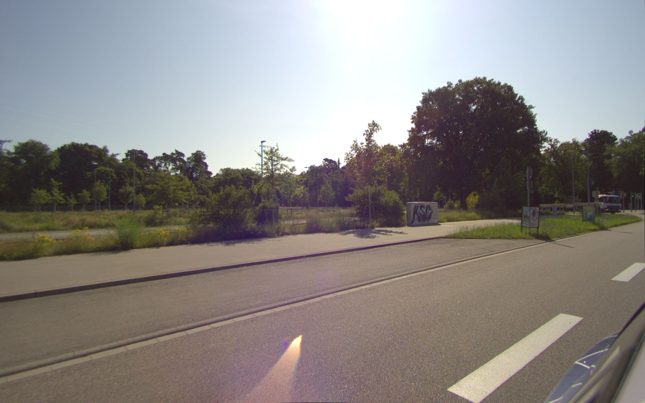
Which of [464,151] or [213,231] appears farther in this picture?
[464,151]

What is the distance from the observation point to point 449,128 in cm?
4903

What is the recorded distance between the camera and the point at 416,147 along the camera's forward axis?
2053 inches

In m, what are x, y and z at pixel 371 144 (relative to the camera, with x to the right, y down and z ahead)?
(3.34, -3.16, 20.77)

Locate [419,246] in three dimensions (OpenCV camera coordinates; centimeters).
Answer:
(341, 158, 1121)

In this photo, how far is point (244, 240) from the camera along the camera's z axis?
12.6 m

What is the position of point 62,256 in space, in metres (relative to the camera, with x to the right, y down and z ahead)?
(-7.06, 1.57, 9.22)

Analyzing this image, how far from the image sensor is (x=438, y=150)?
47.8 metres

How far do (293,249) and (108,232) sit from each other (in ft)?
19.3

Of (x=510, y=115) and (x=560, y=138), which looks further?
(x=560, y=138)

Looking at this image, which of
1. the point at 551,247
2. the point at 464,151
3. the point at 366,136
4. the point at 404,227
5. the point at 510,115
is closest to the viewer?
the point at 551,247

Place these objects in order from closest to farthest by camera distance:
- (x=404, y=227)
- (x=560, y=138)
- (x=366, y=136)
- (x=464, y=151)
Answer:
(x=404, y=227), (x=366, y=136), (x=464, y=151), (x=560, y=138)

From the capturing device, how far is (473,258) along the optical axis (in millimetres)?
8933

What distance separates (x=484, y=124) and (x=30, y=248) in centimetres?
4621

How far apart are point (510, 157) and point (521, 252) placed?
40868mm

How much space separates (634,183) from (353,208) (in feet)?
304

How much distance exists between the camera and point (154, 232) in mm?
11601

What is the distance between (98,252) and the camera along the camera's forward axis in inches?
393

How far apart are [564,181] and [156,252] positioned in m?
79.9

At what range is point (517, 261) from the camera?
27.6 ft

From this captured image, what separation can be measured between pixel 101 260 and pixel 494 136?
155 ft

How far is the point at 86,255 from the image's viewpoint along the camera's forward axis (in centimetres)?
933

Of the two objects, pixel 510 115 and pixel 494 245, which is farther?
pixel 510 115
